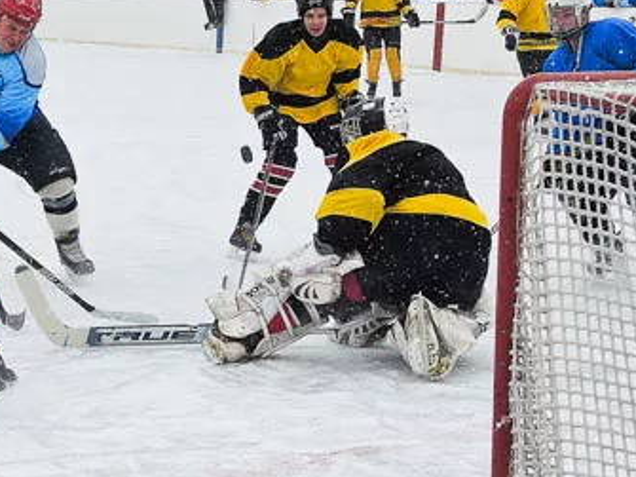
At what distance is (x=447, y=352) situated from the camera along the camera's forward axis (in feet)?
12.0

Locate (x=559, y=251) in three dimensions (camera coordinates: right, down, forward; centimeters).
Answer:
(38, 2, 216)

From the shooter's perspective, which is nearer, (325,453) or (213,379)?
(325,453)

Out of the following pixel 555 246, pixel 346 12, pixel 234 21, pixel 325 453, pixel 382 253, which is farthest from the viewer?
pixel 234 21

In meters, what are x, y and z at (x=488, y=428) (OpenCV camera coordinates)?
(0.41, 0.46, 3.35)

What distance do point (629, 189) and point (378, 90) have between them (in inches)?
393

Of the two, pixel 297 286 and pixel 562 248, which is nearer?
pixel 562 248

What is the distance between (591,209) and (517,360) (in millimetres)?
300

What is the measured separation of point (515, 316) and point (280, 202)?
14.8 feet

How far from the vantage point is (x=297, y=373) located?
3771mm

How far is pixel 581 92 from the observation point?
214 centimetres

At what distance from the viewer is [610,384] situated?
2.33 m

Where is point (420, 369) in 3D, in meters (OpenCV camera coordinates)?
(0.27, 0.35, 3.67)

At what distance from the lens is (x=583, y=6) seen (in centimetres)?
474

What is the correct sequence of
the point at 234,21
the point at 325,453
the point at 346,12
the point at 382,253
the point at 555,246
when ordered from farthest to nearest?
the point at 234,21 → the point at 346,12 → the point at 382,253 → the point at 325,453 → the point at 555,246

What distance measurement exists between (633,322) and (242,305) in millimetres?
1652

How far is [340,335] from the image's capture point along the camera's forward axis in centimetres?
393

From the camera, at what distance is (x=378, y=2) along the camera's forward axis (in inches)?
441

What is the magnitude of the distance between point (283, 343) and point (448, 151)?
15.2 feet

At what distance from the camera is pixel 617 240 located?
2199 millimetres

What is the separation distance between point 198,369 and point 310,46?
6.30 ft

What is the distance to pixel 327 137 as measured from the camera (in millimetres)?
5545
